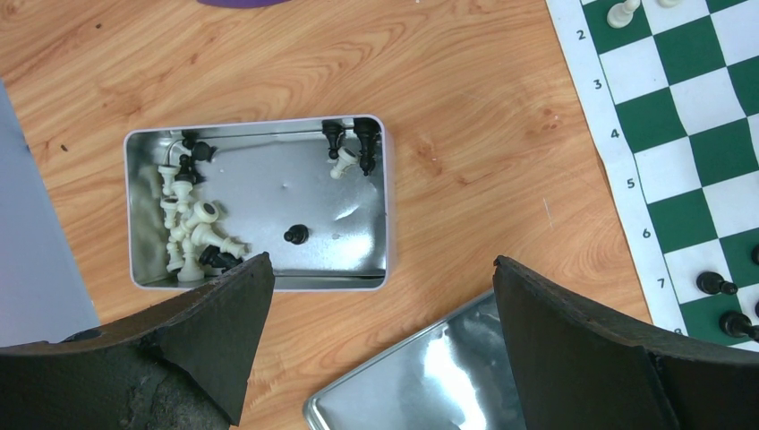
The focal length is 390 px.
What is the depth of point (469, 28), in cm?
28.4
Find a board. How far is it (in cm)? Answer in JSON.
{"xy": [665, 72], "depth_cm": 26.5}
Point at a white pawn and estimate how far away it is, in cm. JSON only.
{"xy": [204, 236], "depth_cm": 30.1}
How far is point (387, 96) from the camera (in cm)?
29.5
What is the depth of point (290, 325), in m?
0.315
